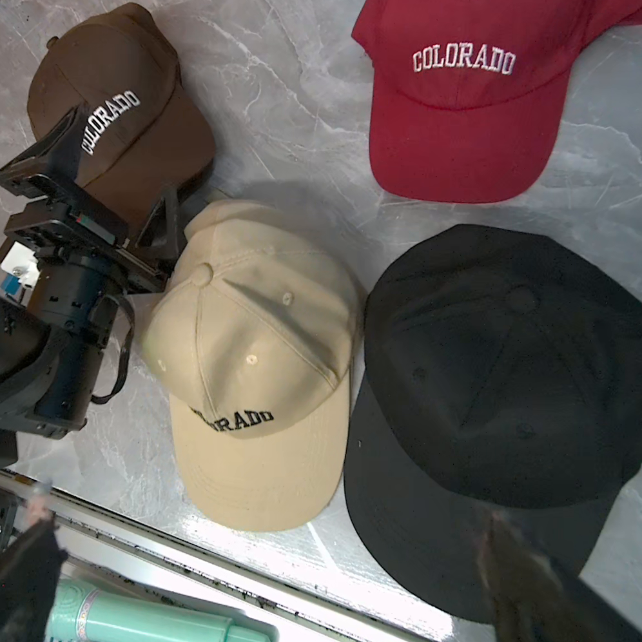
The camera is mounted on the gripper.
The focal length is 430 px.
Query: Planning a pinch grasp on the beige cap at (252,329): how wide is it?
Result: Roughly 164 mm.
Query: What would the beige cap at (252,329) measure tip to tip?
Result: Roughly 272 mm.
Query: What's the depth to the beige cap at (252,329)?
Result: Roughly 302 mm.
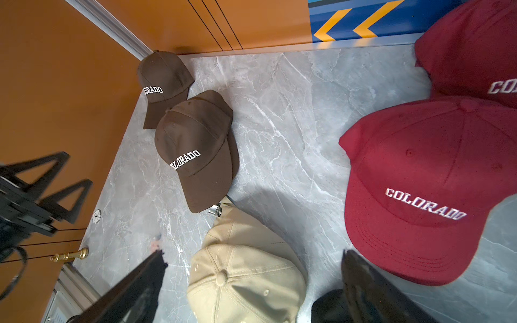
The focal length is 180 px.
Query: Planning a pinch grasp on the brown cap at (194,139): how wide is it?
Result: Roughly 154 mm.
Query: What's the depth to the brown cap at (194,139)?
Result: Roughly 377 mm.
